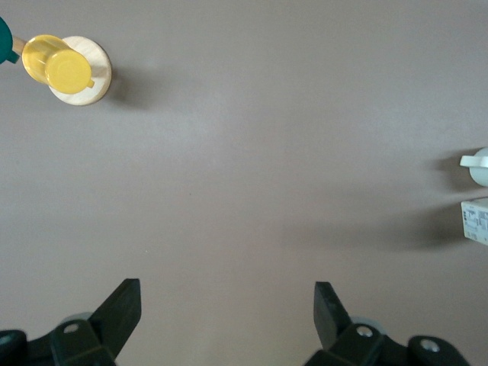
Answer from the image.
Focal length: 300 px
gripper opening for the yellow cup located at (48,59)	62 mm
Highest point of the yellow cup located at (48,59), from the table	169 mm
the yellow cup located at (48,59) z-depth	419 mm
